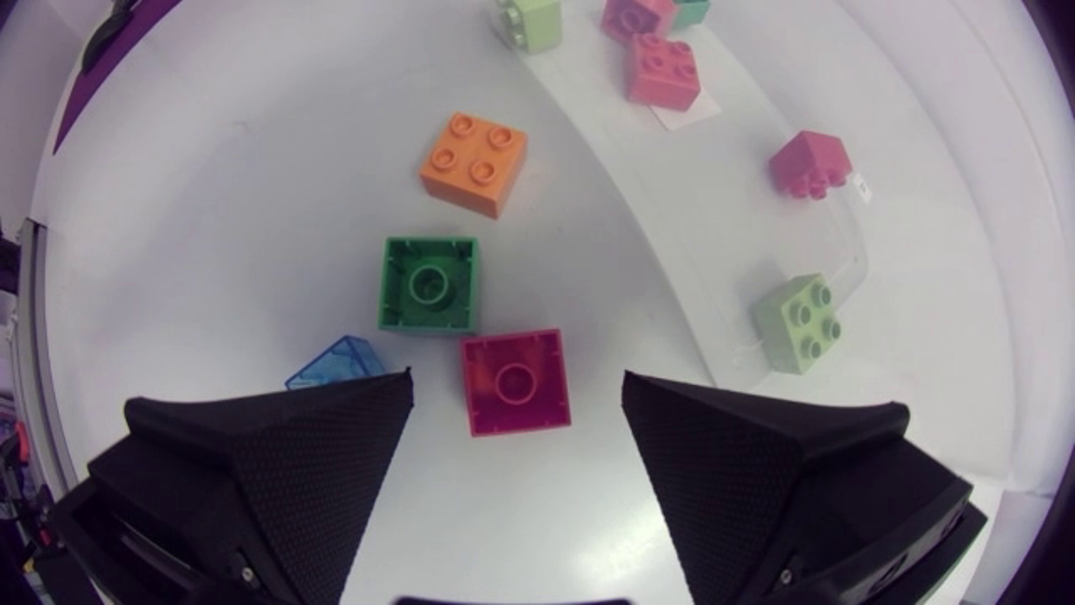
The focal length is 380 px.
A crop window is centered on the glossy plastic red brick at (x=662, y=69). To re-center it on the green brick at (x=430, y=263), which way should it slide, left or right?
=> Left.
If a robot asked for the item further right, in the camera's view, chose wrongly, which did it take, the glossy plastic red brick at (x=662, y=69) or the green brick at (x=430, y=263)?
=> The green brick.
